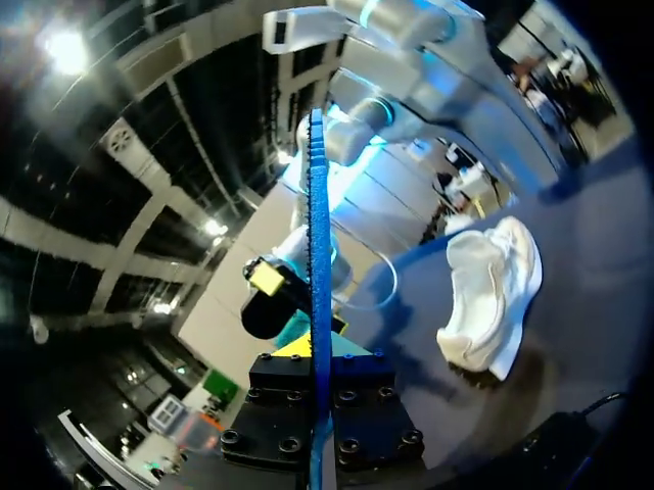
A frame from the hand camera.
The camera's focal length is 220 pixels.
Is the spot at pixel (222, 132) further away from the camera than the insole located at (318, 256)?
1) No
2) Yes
2
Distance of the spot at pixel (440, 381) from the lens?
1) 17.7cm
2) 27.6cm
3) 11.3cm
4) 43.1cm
2
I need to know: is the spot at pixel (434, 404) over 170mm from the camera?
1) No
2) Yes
2
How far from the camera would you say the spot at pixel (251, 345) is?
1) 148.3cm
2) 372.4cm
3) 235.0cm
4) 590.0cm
3
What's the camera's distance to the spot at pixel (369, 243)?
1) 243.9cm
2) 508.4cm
1
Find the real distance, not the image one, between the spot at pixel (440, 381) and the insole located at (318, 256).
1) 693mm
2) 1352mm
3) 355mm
3
